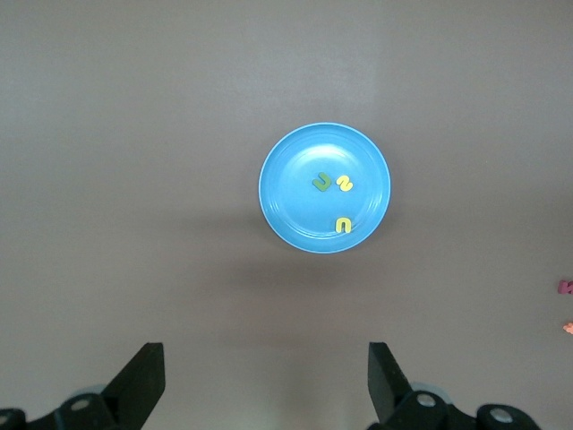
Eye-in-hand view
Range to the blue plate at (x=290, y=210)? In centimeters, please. 54.7 cm or so.
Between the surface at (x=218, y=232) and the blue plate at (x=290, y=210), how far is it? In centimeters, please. Straight line: 12.2 cm.
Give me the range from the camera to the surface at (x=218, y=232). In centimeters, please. 56.3 cm.
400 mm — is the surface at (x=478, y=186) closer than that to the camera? No.
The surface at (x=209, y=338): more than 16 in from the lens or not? Yes.
